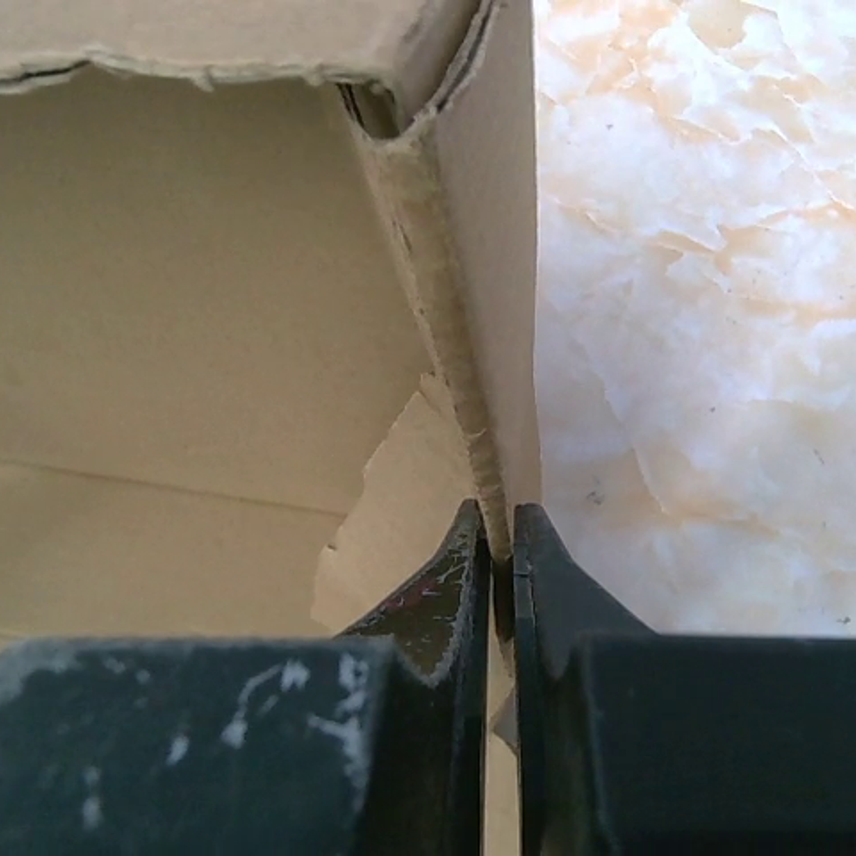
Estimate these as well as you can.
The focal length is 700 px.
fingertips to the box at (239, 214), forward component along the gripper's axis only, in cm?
5.5 centimetres
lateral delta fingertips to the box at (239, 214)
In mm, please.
58 millimetres to the left
